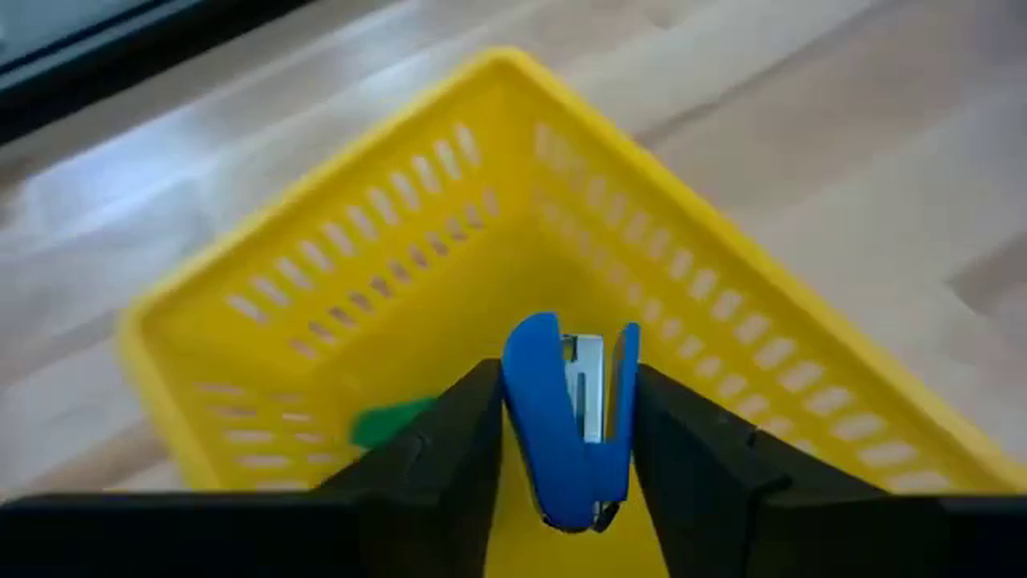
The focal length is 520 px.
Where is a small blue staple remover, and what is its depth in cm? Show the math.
Pixel: (572, 415)
Endpoints: (556, 526), (571, 334)
Apparent size = sqrt((571 - 556)^2 + (526 - 334)^2) = 193 px
Actual size ≈ 3.5 cm
Distance from the camera = focal length * actual size / apparent size = 520 * 3.5 / 193 = 9.4 cm
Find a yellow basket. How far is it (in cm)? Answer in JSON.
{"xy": [493, 214], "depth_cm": 17.2}
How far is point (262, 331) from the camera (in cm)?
14.1
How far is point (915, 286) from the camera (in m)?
0.16
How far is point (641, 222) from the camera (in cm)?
13.0
